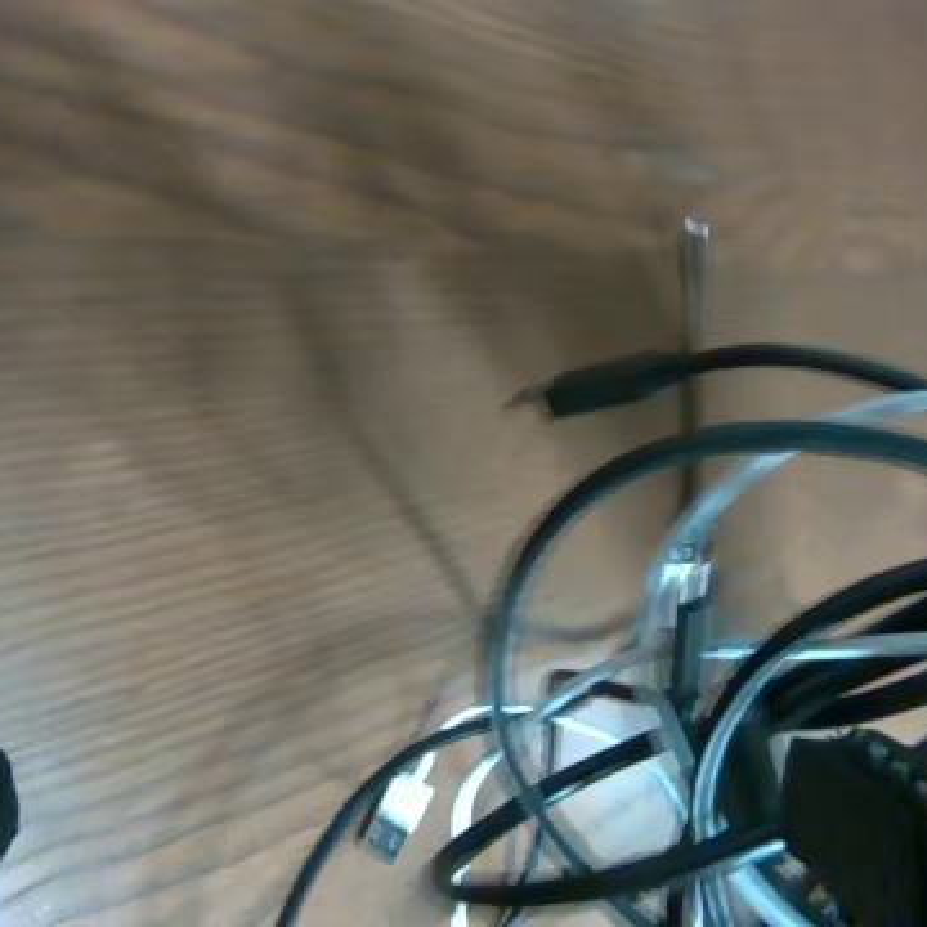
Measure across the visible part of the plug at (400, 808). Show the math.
Actual size ≈ 2.8 cm
Edge pixels: (375, 854), (418, 778)
Size in pixels = √((418 − 375)² + (854 − 778)²) = 87 px
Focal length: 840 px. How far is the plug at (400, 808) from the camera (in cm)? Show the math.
Distance from the camera = focal length × actual size / size in pixels = 840 × 2.8 / 87 = 27.0 cm
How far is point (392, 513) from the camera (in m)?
0.281
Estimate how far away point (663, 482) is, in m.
0.406
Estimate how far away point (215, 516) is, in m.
0.234
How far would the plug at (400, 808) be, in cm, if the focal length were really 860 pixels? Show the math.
Distance from the camera = focal length × actual size / size in pixels = 860 × 2.8 / 87 = 27.7 cm
